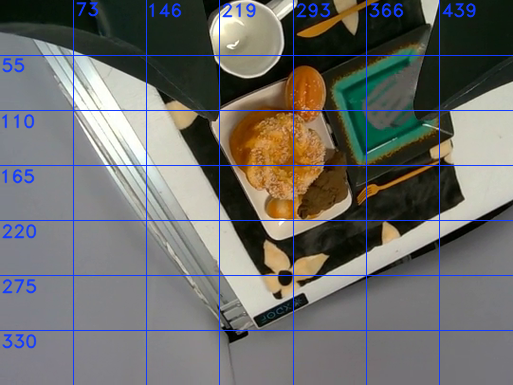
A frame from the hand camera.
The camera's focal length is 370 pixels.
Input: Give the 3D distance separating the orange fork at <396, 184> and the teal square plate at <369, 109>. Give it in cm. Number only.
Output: 16
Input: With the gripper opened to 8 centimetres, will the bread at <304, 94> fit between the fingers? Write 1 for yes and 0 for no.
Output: 1
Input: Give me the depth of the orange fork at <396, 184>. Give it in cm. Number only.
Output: 68
